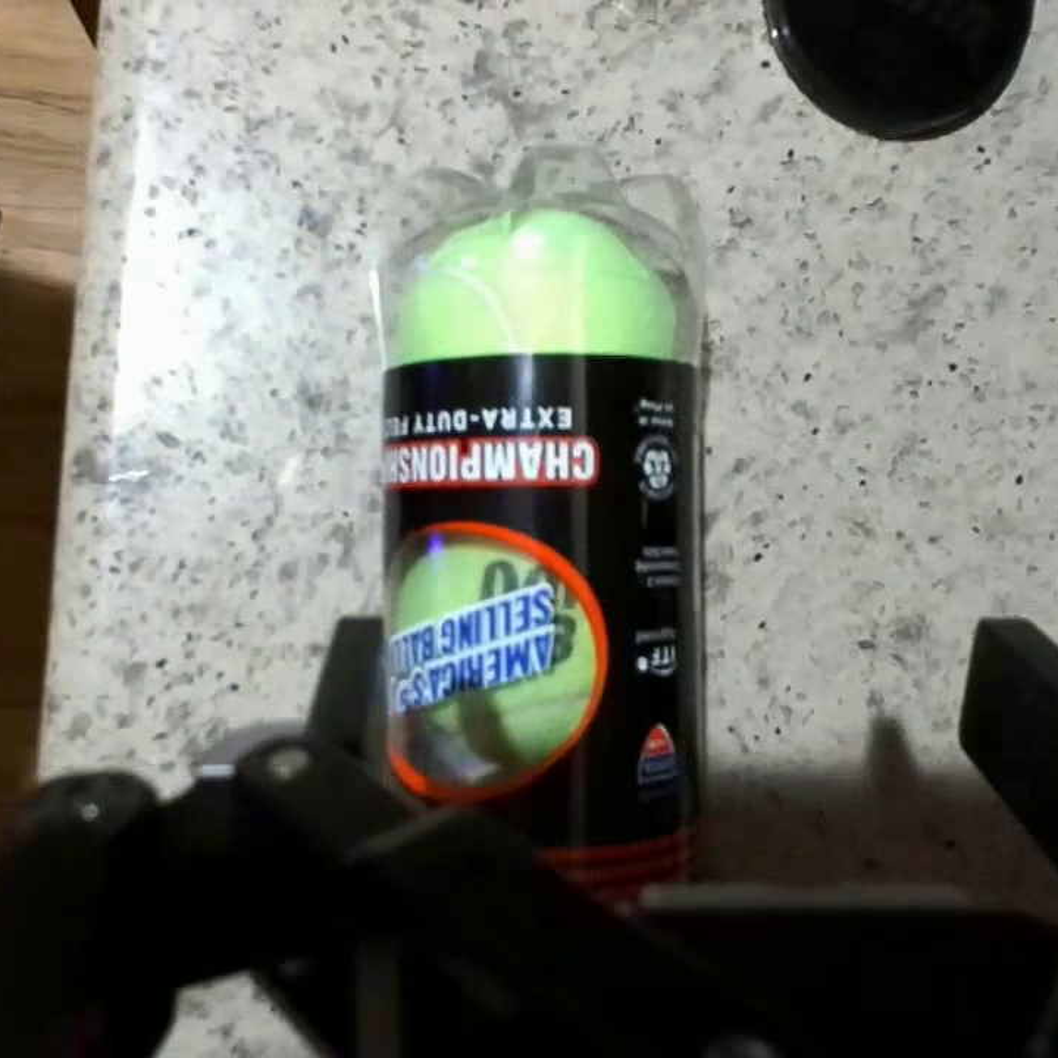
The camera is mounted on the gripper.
Is the black lid lost if only the left half of the frame is kept?
A) yes B) no

A

If I put my fingers on the right side of the black lid, from the camera's view, are they between the black lid and the yellow-green tennis ball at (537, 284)?
A) yes B) no

B

